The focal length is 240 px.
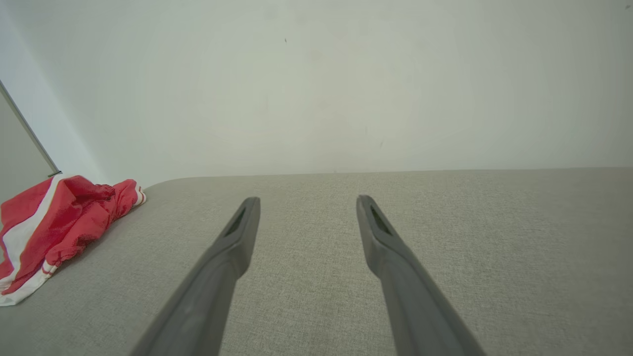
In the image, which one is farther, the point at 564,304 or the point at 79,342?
the point at 79,342

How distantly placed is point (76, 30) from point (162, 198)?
0.663m

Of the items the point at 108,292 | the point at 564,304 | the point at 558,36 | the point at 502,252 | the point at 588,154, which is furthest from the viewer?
the point at 588,154

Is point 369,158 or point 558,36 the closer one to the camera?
point 558,36

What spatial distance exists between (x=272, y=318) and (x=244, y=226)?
14.6 centimetres

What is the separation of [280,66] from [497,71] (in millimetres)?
419

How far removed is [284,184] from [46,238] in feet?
1.177

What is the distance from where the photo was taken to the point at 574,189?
27.6 centimetres

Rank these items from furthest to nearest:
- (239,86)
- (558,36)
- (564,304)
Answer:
(239,86) → (558,36) → (564,304)

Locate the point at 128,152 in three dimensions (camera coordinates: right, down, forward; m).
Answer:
(-0.664, -0.156, 0.845)

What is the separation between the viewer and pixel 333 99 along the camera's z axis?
533 mm

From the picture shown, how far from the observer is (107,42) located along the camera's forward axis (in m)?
0.656

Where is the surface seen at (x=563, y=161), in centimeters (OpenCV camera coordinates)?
(46.4, -6.5, 44.3)

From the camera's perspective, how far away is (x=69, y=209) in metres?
0.362

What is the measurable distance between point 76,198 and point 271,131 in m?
0.401

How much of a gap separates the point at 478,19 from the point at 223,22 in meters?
0.504

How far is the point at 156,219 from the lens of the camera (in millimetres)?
400

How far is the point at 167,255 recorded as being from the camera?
12.01 inches

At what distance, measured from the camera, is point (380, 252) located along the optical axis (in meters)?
0.084

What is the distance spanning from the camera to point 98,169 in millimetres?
961

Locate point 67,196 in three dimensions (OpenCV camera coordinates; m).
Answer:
(-0.387, 0.001, 0.364)

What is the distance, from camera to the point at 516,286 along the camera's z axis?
186 mm

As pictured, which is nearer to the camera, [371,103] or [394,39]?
[394,39]
